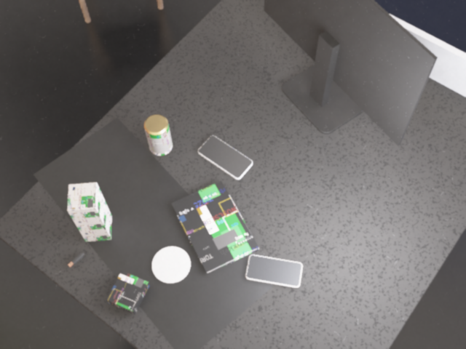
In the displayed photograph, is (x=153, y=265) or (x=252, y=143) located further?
(x=252, y=143)

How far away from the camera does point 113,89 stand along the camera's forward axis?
9.902ft

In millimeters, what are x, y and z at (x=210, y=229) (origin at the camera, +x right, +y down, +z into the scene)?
(-59, 147, 1670)

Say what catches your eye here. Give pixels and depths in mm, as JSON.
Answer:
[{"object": "can", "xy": [158, 134], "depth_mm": 1693}, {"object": "coaster", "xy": [171, 265], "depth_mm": 1635}]

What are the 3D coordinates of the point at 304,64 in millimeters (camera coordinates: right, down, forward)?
(223, -342, 1943)

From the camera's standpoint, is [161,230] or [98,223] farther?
[161,230]

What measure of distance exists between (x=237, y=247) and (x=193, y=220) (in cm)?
14.2

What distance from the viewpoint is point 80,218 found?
154.4 cm

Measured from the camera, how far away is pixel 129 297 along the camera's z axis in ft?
5.148

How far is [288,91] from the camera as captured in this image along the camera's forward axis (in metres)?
1.884

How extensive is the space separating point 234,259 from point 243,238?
0.201 feet

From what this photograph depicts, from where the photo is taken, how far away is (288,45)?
1.980 meters

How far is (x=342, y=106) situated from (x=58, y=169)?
845 millimetres

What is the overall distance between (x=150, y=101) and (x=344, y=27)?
63.5 cm

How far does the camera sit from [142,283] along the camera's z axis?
1.585 meters

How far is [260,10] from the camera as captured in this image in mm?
2050

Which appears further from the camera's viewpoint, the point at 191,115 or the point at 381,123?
the point at 191,115

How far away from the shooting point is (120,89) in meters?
3.020
